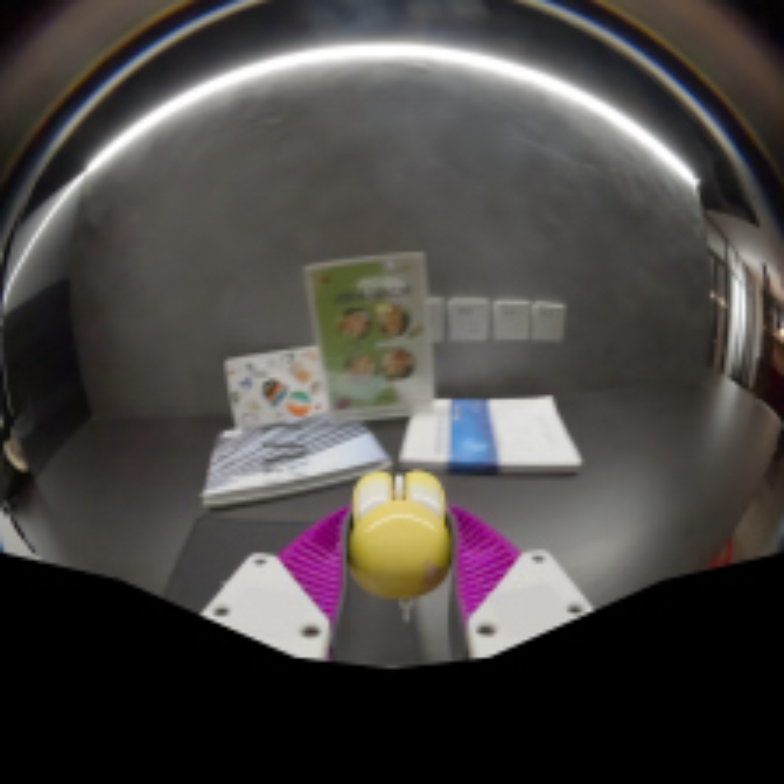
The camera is 303 millimetres above the tabletop.
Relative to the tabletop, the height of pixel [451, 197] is 462 millimetres.
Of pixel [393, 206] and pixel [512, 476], pixel [393, 206] is higher.
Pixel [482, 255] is 334 millimetres above the tabletop.
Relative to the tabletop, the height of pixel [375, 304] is 239 millimetres.
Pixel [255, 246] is 381 millimetres above the tabletop.
